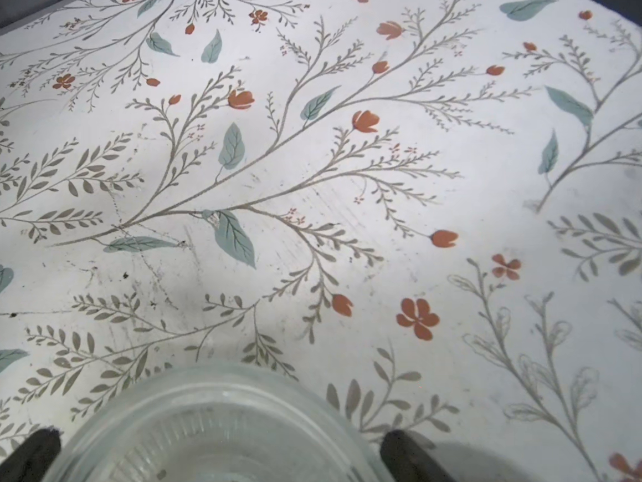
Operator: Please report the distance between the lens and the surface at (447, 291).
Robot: 7.2 inches, roughly.
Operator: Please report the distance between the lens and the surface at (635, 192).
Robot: 8.5 inches, roughly.
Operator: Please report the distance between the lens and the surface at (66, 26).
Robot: 9.7 inches, roughly.
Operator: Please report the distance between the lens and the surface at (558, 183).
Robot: 8.5 inches, roughly.
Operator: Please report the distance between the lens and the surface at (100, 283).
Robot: 6.5 inches, roughly.
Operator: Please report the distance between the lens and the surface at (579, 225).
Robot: 8.1 inches, roughly.
